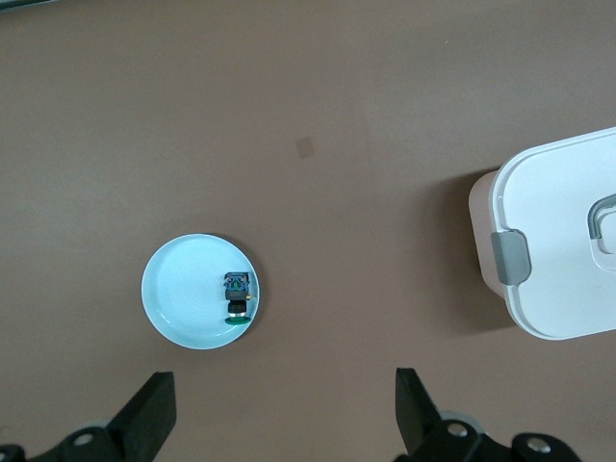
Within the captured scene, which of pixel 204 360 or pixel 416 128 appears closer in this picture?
pixel 416 128

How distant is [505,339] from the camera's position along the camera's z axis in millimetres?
604

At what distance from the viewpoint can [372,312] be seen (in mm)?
601

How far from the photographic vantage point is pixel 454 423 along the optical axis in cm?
10.6

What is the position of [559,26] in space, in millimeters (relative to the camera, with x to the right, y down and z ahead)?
(371, -312, 552)

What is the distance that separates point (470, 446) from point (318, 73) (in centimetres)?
55.5

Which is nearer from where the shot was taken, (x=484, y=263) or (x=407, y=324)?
(x=484, y=263)

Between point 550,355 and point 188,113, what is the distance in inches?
27.47

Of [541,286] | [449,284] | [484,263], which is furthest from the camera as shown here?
[449,284]

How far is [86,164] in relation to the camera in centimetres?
57.9

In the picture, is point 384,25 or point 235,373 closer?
point 384,25

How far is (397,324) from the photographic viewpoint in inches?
23.75

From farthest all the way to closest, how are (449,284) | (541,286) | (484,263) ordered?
(449,284) > (484,263) > (541,286)

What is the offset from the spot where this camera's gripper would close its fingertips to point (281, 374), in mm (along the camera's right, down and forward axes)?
(-38, 168, 450)

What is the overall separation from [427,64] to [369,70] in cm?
8.9

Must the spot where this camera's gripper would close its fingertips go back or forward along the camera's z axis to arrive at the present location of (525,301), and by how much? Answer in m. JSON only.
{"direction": "forward", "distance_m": 0.278}

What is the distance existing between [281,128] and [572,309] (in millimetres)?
457

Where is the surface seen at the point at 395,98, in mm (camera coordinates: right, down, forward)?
(128, -208, 566)

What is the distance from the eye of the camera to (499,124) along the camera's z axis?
56.8 cm

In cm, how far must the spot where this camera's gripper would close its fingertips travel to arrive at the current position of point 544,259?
39.6

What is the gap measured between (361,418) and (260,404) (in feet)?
0.56

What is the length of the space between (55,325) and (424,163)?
2.140ft

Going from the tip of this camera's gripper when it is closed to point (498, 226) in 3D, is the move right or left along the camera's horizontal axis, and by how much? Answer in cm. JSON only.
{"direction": "right", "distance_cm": 23.3}

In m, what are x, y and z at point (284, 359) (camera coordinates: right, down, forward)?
(-0.044, 0.204, 0.611)

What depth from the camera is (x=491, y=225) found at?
0.46 metres

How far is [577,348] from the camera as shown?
23.81 inches

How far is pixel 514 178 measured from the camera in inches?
16.87
